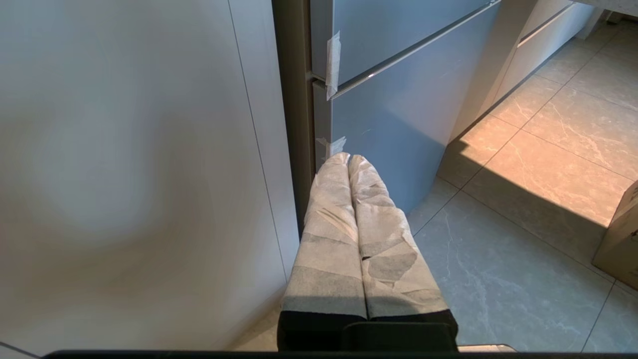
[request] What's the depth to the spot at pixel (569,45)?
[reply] 87.7 inches
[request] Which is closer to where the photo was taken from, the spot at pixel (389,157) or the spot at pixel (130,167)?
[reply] The spot at pixel (130,167)
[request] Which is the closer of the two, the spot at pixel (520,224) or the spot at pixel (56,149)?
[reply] The spot at pixel (56,149)
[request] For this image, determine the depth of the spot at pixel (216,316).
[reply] 33.4 inches
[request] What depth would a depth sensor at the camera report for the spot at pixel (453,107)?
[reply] 39.2 inches
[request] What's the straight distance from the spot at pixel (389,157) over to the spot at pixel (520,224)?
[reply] 32.9 inches
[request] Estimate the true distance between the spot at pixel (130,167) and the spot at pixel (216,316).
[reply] 21.7 inches
